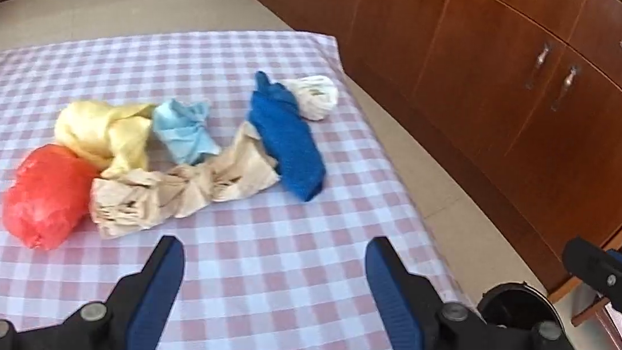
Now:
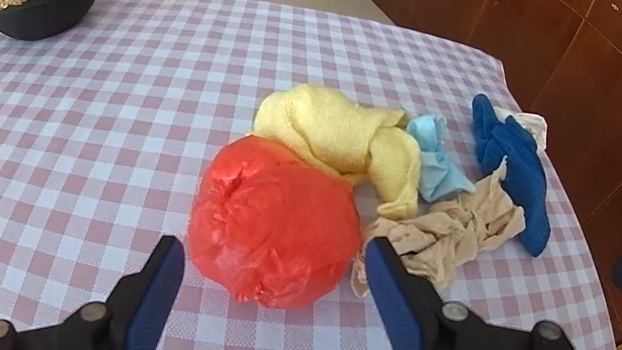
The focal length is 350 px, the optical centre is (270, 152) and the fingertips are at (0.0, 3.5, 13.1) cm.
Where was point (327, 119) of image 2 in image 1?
[84, 121]
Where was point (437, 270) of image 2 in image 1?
[139, 212]
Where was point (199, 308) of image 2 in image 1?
[17, 259]
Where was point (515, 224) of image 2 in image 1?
[254, 174]
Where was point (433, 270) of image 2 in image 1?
[136, 213]
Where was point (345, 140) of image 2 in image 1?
[94, 133]
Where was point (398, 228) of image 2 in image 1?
[108, 185]
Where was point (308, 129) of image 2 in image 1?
[76, 131]
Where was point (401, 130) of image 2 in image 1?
[139, 118]
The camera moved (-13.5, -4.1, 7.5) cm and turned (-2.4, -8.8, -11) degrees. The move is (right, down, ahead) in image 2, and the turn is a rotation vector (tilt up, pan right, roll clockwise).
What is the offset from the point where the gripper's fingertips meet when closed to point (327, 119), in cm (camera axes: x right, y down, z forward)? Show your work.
Same point in image 1: (84, 121)
Lens distortion: too large to triangulate
Depth: about 19.6 cm
Right of the camera = (x - centre x) * depth / focal length = (327 - 270) * 19.6 / 350 = 3.2 cm
Down from the camera = (y - centre y) * depth / focal length = (119 - 152) * 19.6 / 350 = -1.8 cm
From the fingertips = (right, down, depth) - fingertips = (3.2, -1.8, 19.6) - (0.0, 3.5, 13.1) = (3.2, -5.3, 6.5) cm
Between the fingers? no
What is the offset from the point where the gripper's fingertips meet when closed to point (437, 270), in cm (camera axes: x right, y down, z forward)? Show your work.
Same point in image 1: (139, 212)
Lens distortion: too large to triangulate
Depth: about 14.8 cm
Right of the camera: about 8.1 cm
Down from the camera: about 5.7 cm
From the fingertips = (right, down, depth) - fingertips = (8.1, 5.7, 14.8) - (0.0, 3.5, 13.1) = (8.1, 2.2, 1.7) cm
Between the fingers? no
